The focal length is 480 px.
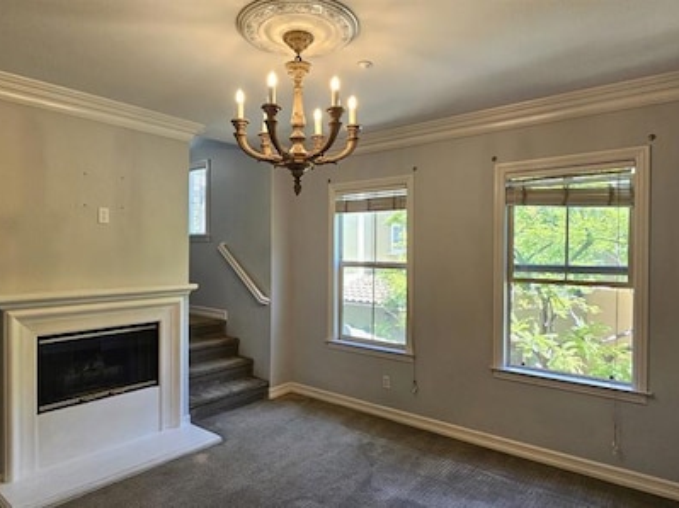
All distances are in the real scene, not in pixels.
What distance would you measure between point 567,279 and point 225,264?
3.22 meters

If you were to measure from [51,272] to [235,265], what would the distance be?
6.53 feet

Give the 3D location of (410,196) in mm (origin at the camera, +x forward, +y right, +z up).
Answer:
(3949, 571, 469)

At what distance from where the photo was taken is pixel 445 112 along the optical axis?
3552 millimetres

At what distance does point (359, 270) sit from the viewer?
437cm

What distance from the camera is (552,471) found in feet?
10.5

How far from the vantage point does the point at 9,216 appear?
280 cm

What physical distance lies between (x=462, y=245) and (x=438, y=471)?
1.58 m

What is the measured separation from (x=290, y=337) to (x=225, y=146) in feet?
6.84

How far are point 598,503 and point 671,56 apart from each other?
244 cm

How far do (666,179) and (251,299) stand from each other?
136 inches

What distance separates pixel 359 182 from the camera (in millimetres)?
4261

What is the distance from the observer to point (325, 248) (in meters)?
4.49

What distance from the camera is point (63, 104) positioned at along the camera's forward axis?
118 inches

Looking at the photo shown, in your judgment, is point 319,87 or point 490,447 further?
point 490,447

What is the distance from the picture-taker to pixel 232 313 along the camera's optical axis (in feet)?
16.2

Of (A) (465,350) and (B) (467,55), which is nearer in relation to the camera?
(B) (467,55)

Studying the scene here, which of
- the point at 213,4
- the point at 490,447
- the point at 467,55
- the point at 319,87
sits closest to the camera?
the point at 213,4

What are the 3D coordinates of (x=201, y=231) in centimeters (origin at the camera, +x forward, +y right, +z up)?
(539, -156, 25)

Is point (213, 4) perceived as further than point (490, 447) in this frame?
No

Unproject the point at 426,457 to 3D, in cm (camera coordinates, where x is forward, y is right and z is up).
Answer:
(334, 59, -139)

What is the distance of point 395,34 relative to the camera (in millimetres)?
2256

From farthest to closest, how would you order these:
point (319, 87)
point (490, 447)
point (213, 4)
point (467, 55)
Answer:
point (490, 447), point (319, 87), point (467, 55), point (213, 4)
